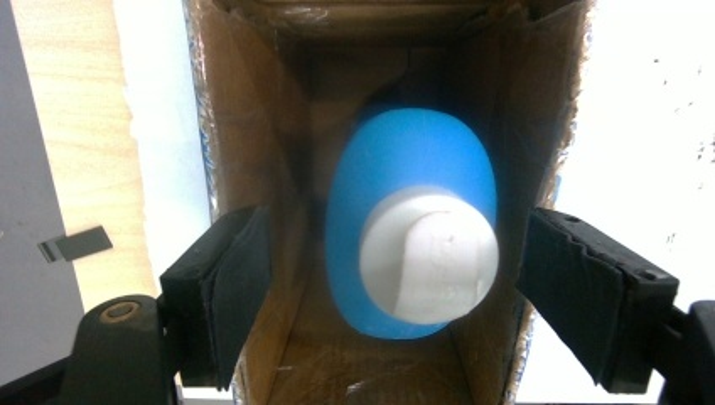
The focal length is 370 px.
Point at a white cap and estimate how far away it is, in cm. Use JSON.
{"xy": [427, 243], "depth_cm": 7.7}
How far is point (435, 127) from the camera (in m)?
0.105
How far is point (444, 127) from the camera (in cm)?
10.6
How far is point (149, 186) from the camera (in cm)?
27.8
